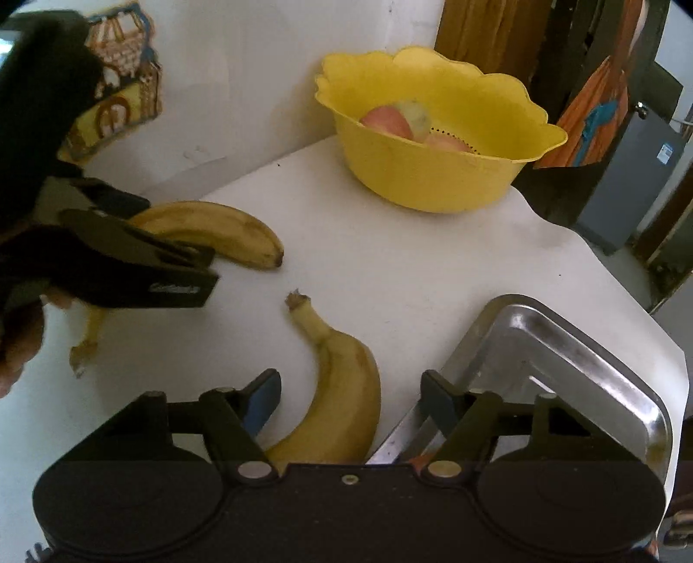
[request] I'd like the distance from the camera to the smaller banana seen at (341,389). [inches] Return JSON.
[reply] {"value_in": 5.8}
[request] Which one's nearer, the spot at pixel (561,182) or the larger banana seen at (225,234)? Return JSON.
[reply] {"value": "larger banana seen at (225,234)"}
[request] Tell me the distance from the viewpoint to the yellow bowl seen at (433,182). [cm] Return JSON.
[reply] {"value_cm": 21.6}
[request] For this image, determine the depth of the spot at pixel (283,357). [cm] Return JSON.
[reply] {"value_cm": 18.2}
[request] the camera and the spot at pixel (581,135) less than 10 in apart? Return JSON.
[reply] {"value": false}
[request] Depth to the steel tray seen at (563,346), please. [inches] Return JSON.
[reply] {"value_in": 7.8}
